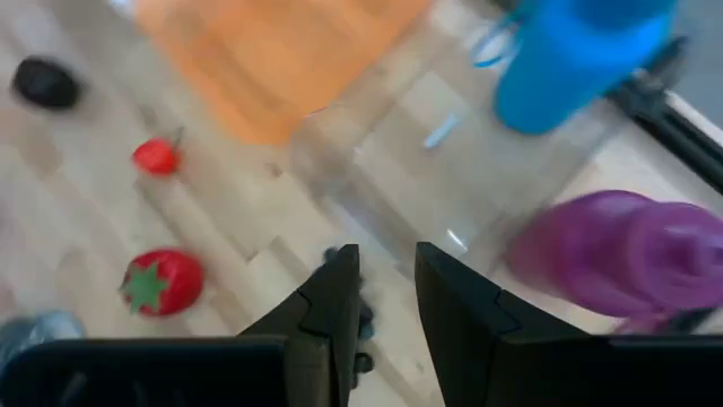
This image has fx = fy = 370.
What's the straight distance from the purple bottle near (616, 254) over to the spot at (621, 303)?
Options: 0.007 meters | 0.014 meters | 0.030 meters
0.030 meters

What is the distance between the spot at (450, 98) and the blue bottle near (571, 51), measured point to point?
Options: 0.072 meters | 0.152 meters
0.152 meters

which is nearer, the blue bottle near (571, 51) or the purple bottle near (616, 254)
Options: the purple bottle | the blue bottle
the purple bottle

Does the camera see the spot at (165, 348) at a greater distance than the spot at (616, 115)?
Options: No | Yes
No

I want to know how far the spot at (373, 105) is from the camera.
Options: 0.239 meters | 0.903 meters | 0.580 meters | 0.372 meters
0.372 meters

